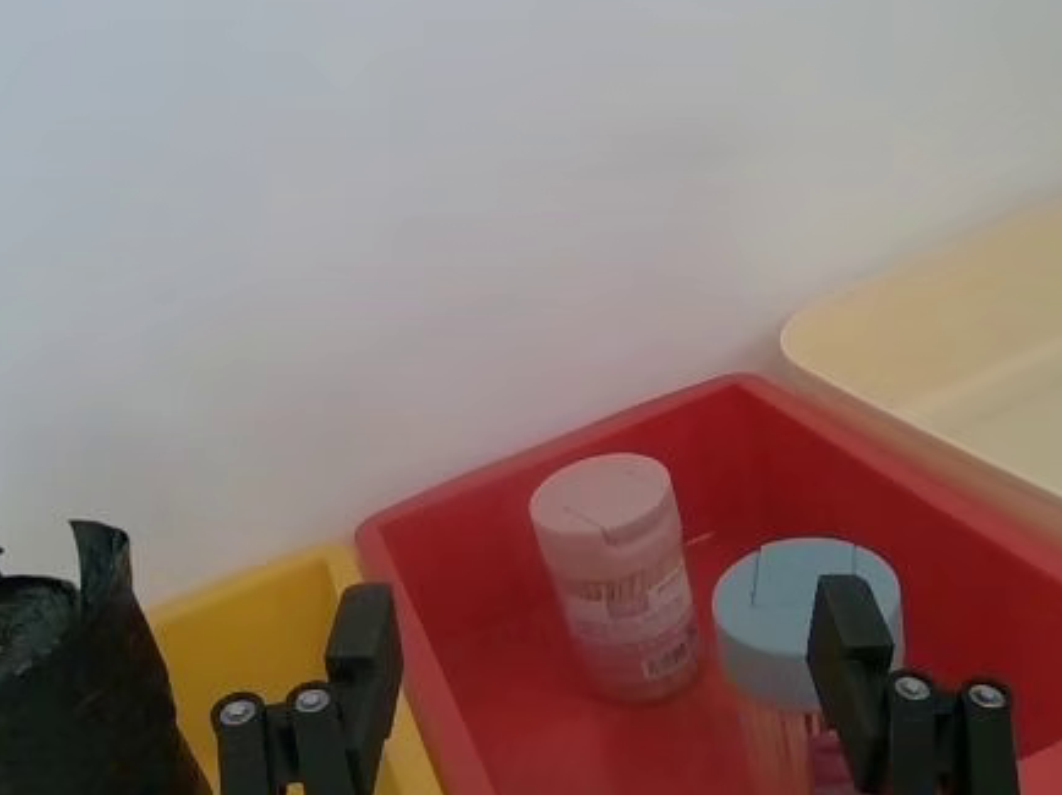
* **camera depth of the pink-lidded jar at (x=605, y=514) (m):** 0.316
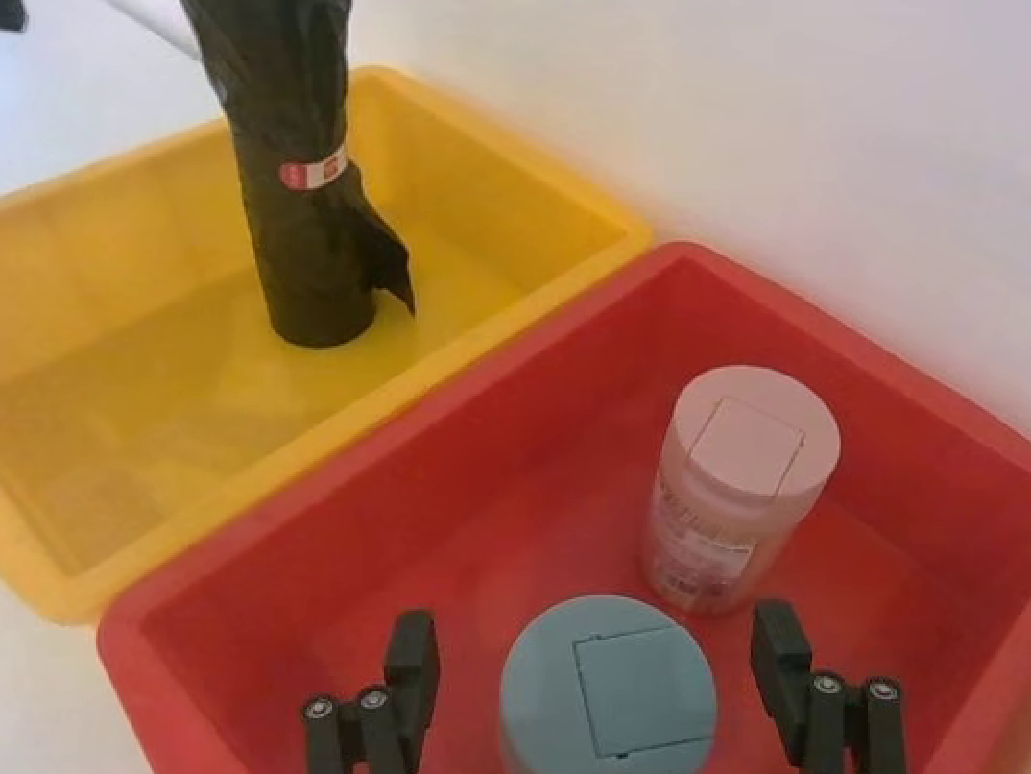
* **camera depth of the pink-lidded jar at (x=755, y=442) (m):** 0.218
